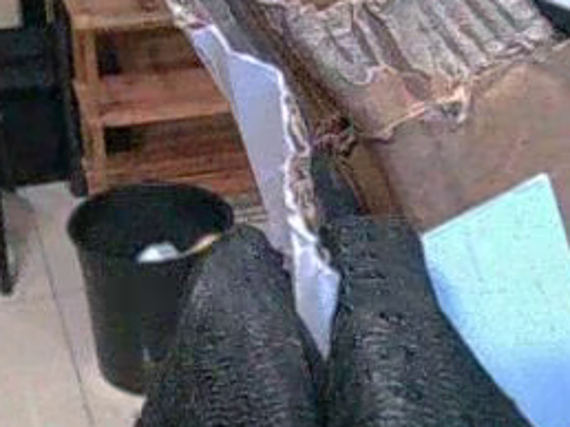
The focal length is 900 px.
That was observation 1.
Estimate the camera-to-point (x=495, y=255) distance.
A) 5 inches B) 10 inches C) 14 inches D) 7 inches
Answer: A
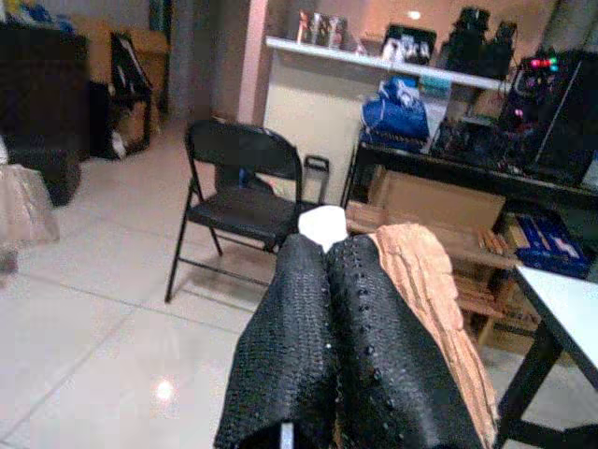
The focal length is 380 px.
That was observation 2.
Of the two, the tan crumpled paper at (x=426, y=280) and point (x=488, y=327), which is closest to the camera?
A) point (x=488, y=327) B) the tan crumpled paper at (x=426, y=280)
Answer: B
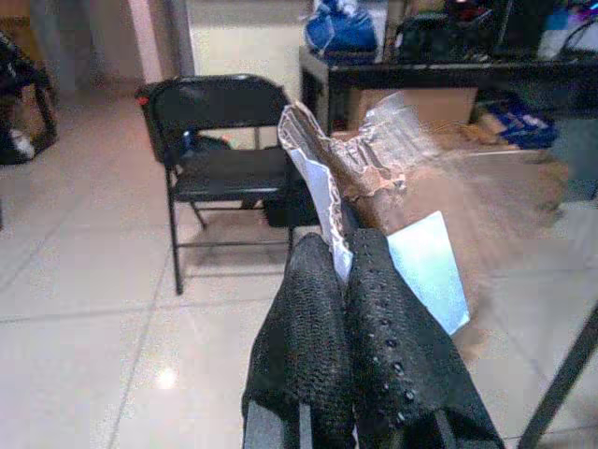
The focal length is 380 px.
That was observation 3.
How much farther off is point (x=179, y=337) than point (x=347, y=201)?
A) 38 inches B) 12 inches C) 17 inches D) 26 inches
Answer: A
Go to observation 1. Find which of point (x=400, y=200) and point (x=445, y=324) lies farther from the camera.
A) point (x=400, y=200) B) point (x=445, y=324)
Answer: A
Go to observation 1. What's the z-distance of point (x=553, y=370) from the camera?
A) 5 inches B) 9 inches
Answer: A
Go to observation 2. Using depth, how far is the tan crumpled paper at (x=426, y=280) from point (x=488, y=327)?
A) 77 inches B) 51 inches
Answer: B
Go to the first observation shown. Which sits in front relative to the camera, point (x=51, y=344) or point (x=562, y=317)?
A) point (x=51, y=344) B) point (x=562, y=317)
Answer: B
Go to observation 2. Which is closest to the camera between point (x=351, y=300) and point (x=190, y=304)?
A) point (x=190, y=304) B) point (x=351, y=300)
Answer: B
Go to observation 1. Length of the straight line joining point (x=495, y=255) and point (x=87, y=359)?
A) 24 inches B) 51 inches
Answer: B
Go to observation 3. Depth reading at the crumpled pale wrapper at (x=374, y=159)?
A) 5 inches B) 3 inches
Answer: A
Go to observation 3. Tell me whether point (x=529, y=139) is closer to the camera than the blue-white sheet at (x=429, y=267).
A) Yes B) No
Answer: B
